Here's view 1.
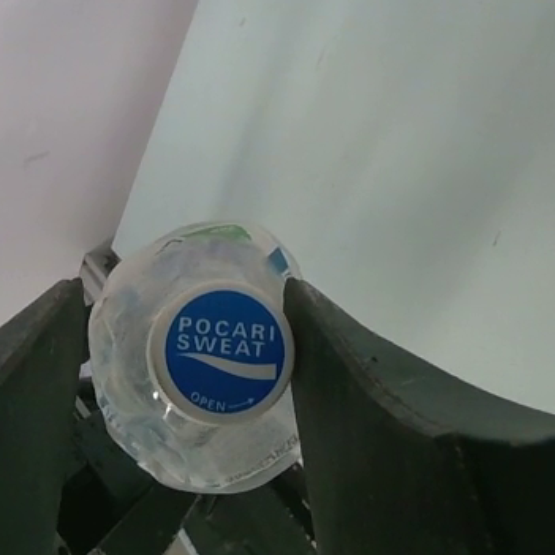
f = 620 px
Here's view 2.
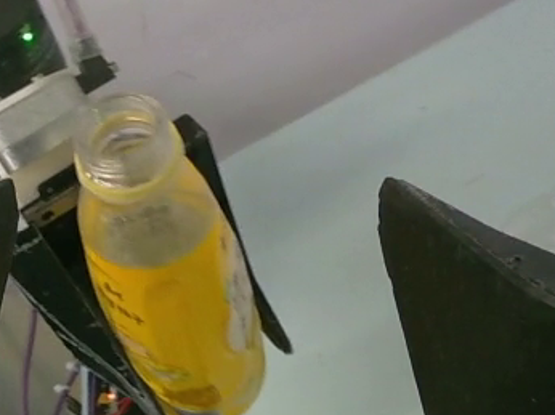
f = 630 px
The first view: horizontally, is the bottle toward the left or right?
Left.
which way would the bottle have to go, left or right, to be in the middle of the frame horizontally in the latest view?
Right.
